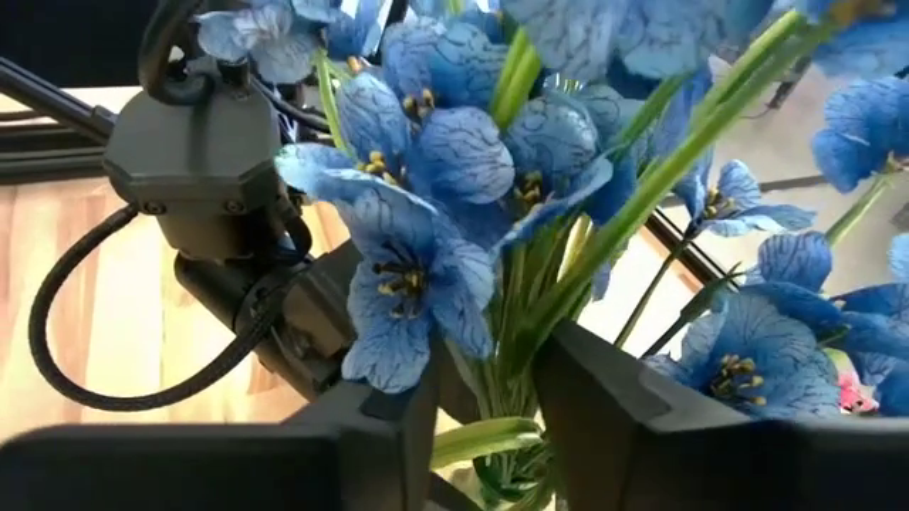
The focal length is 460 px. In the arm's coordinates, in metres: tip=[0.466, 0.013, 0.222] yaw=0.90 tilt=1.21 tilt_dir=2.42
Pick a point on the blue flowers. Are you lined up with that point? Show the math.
Blue flowers: pixel (425, 185)
Spot straight below the gripper: (496, 328)
Gap right in the picture ≈ -0.020 m
Gap up in the picture ≈ 0.002 m
Picture right, in the arm's axes = (cos(yaw), sin(yaw)) = (cos(0.90), sin(0.90)) = (0.622, 0.783)
Picture up, in the arm's axes = (-sin(yaw), cos(yaw)) = (-0.783, 0.622)
Move = gap right × picture right + gap up × picture up = -0.020 × (0.622, 0.783) + 0.002 × (-0.783, 0.622) = (-0.014, -0.014) m
New position = tip + move = (0.466, 0.013) + (-0.014, -0.014) = (0.452, -0.001) m
Length of the move = √((-0.014)² + (-0.014)²) = 0.01980 m
Lined up (within 0.02 m)? 0.01980 < 0.02, so yes
